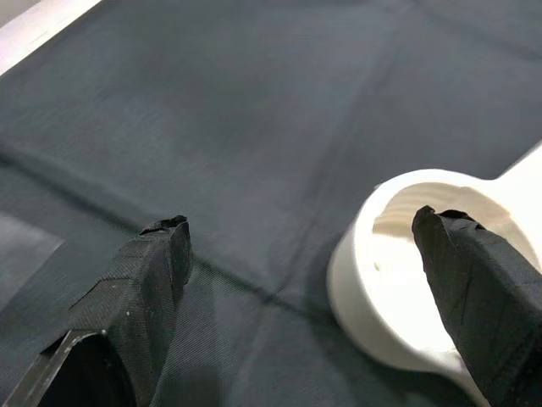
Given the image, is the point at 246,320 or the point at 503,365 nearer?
the point at 503,365

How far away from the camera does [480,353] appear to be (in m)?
0.071

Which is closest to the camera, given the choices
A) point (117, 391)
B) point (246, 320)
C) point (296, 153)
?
point (117, 391)

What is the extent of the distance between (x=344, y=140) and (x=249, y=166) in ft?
0.184

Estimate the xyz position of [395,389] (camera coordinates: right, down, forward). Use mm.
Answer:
(44, 67, 120)

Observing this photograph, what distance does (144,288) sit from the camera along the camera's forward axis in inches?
2.75

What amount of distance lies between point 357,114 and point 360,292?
121 mm

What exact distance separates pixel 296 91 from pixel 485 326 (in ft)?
0.495

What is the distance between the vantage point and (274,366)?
11.6cm

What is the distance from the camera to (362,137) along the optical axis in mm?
184

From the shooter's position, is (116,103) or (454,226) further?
(116,103)

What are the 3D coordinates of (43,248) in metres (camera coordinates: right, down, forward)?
(-0.079, 0.017, 0.117)

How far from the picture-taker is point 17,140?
135 millimetres

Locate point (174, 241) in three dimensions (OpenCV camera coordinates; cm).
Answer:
(-2.6, 1.1, 9.2)

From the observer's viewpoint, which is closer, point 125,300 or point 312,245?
point 125,300

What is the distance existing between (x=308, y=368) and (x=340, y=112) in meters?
0.131

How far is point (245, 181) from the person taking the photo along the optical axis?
150 mm

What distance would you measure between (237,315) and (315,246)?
4.2 centimetres

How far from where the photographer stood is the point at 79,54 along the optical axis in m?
0.163

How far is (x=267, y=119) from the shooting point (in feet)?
0.570

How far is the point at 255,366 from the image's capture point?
0.115 metres

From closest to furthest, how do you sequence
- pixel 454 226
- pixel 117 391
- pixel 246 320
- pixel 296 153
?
1. pixel 117 391
2. pixel 454 226
3. pixel 246 320
4. pixel 296 153
